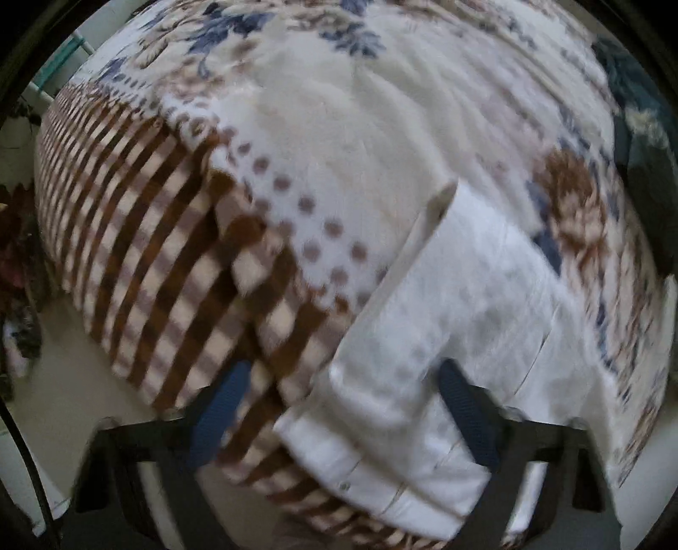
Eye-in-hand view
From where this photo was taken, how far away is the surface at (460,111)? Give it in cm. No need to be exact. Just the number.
15

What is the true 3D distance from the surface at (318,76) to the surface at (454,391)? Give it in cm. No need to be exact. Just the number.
22

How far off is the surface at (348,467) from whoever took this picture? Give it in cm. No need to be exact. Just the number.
12

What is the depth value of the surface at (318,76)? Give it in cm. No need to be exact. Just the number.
14

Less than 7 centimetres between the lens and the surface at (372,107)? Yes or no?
no

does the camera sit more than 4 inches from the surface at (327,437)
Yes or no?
yes

